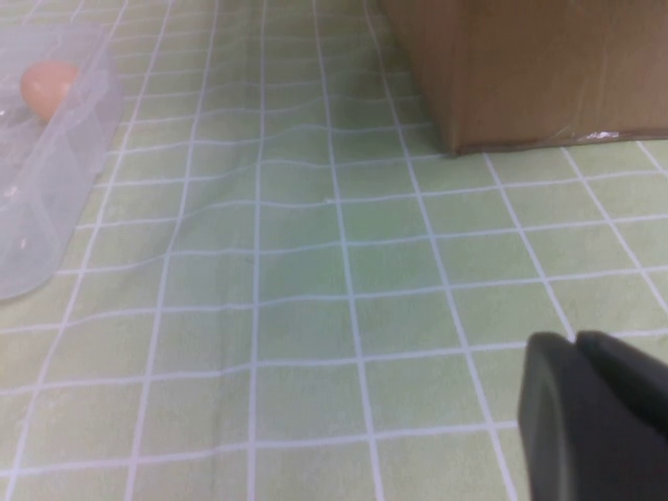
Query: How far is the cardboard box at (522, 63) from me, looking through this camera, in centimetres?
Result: 35.5 centimetres.
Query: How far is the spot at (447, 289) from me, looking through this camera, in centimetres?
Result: 31.2 centimetres.
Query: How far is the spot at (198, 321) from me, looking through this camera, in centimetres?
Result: 30.7 centimetres.
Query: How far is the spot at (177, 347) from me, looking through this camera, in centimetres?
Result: 29.6 centimetres.
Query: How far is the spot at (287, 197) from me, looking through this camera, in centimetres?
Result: 38.0 centimetres.
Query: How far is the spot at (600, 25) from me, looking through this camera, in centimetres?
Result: 33.9 centimetres.
